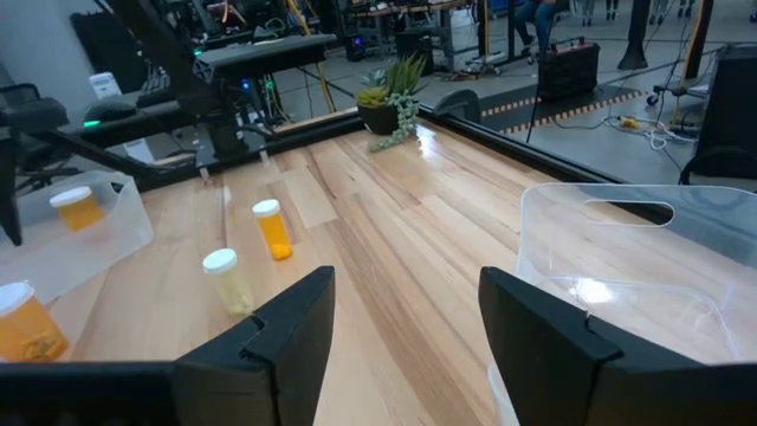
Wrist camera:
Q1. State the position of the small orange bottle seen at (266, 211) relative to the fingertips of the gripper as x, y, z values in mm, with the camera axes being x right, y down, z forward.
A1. (-117, -23, 265)

